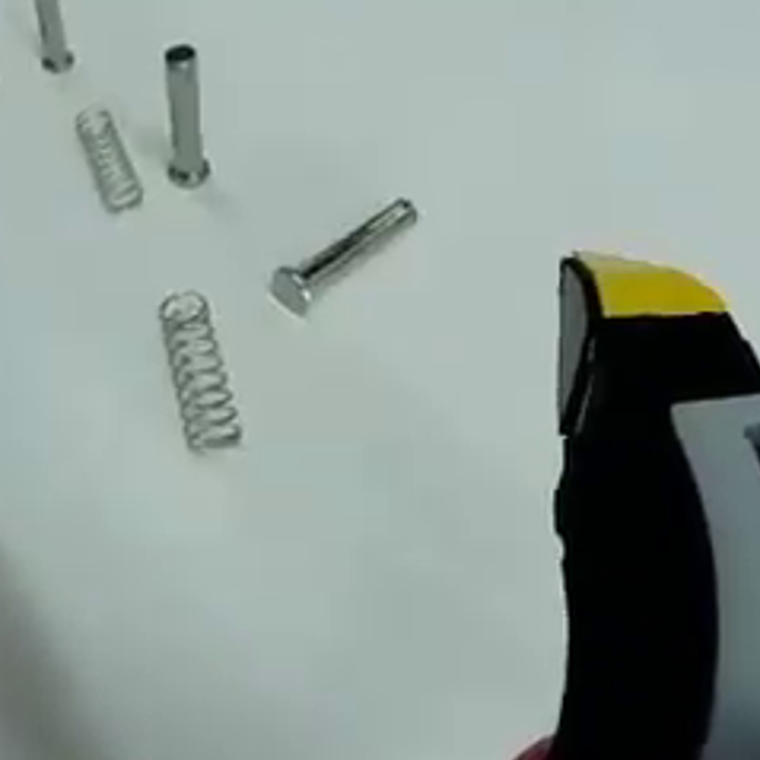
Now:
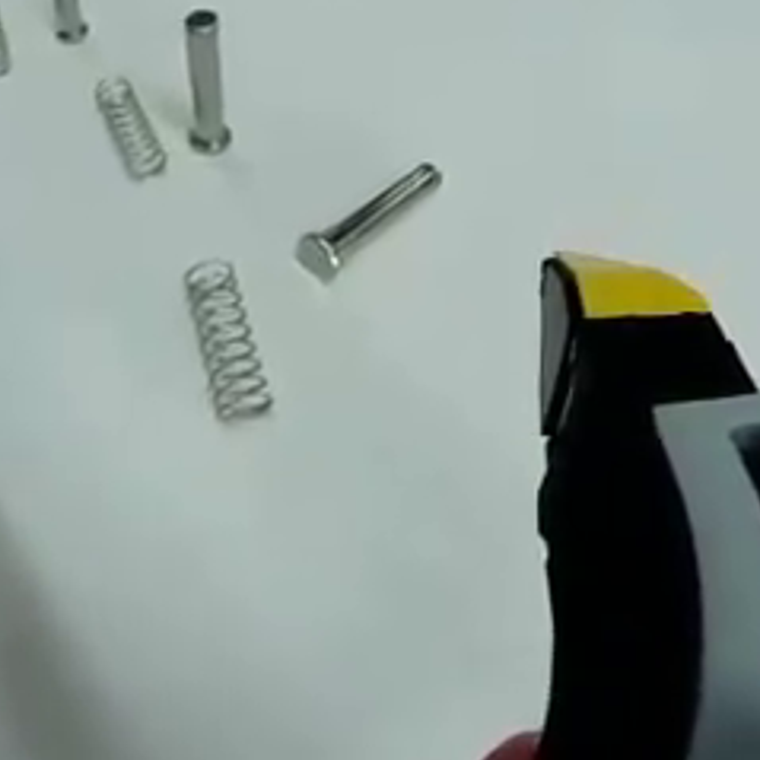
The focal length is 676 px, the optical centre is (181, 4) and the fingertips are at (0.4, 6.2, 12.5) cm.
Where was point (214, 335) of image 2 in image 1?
[186, 366]
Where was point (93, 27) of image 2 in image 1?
[78, 57]
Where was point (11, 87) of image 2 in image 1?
out of view
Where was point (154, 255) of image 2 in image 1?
[130, 287]
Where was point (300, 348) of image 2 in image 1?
[273, 379]
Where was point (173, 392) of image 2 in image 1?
[149, 421]
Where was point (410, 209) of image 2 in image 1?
[386, 244]
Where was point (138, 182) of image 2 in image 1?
[115, 215]
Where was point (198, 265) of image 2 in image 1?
[173, 297]
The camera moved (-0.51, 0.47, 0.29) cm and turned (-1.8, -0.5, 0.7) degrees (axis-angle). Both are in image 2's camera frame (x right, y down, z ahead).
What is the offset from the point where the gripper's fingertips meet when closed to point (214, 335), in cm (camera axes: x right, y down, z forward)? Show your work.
Same point in image 1: (186, 366)
Lens distortion: too large to triangulate
Depth: about 18.6 cm
Right of the camera: about 1.0 cm
Down from the camera: about 10.0 cm
From the fingertips = (right, down, depth) - fingertips = (1.0, 10.0, 18.6) - (0.4, 6.2, 12.5) = (0.6, 3.8, 6.1) cm
Between the fingers? no
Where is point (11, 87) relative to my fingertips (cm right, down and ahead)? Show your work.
Same point in image 1: out of view, so can't triangulate
Depth: about 31.4 cm
Right of the camera: about -8.1 cm
Down from the camera: about 4.0 cm
From the fingertips = (right, down, depth) - fingertips = (-8.1, 4.0, 31.4) - (0.4, 6.2, 12.5) = (-8.5, -2.2, 18.9) cm
Between the fingers? no
